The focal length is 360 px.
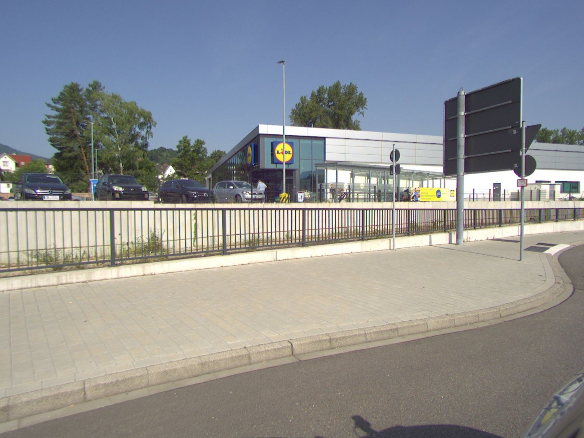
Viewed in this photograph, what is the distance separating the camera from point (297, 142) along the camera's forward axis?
33.8 m

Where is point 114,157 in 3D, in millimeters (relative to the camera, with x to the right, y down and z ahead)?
(-36006, -11972, 71710)

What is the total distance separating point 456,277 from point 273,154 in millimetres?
26417

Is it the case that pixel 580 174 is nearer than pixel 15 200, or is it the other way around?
pixel 15 200

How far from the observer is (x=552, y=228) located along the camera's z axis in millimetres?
20912

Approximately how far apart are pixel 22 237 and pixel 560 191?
48947mm

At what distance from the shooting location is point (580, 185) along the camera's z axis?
48.4 meters

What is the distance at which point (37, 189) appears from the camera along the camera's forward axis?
44.6 ft

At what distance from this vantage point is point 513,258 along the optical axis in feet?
34.5

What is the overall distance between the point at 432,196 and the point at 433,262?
21.4m

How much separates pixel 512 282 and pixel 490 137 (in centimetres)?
751

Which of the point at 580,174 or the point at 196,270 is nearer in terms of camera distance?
the point at 196,270

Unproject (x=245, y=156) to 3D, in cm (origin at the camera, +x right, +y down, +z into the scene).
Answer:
(-490, -637, 3781)

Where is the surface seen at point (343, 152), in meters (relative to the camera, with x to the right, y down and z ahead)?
(4.98, -6.28, 35.53)

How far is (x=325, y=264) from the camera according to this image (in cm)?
865

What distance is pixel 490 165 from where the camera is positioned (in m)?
13.2

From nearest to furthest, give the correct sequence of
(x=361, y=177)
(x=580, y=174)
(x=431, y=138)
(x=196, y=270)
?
(x=196, y=270) → (x=361, y=177) → (x=431, y=138) → (x=580, y=174)

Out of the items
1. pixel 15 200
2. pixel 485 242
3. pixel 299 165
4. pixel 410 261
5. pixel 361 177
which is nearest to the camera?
pixel 410 261

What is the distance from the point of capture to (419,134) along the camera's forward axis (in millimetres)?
38565

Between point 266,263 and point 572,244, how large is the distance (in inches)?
537

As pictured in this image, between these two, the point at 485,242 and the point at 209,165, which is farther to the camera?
the point at 209,165

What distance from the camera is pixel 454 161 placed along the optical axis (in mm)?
14605

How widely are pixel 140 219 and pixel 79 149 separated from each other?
6627 cm
